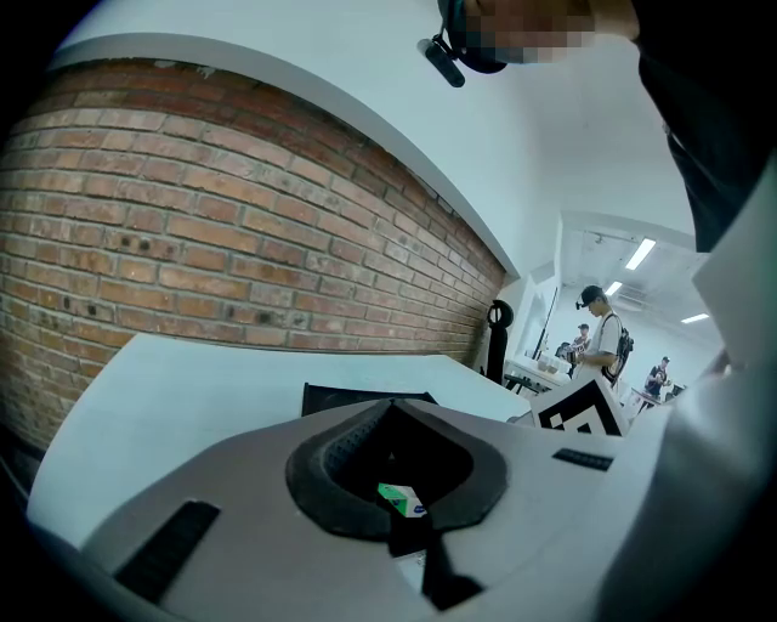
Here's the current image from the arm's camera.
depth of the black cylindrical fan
~104.9 cm

